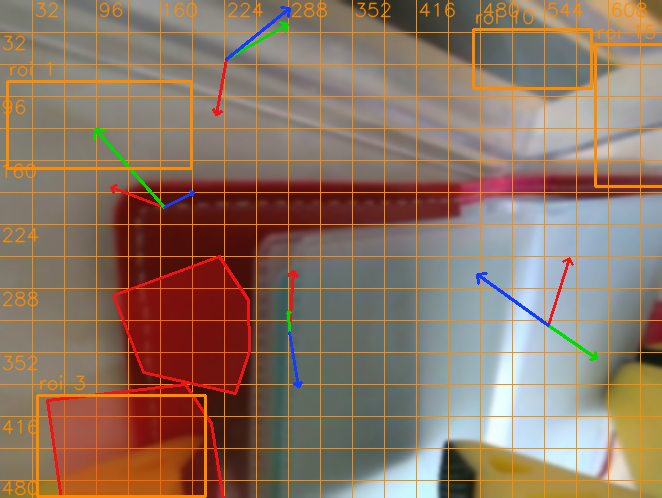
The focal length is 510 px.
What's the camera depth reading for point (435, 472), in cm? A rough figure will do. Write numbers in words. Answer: Twelve centimetres
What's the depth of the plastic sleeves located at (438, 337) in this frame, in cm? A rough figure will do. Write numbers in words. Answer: Ten centimetres
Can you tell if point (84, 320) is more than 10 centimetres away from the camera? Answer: No
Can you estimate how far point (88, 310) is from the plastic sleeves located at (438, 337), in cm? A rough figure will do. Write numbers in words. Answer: Seven centimetres
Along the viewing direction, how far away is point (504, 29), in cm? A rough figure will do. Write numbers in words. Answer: Eight centimetres
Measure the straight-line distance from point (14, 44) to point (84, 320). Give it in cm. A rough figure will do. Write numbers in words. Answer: Four centimetres
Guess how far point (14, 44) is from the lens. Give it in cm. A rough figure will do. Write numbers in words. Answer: Seven centimetres
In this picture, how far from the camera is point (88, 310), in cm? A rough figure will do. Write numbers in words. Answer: Eight centimetres
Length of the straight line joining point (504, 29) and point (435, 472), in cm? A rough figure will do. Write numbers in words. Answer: Nine centimetres
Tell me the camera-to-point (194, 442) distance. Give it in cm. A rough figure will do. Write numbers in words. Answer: Eight centimetres
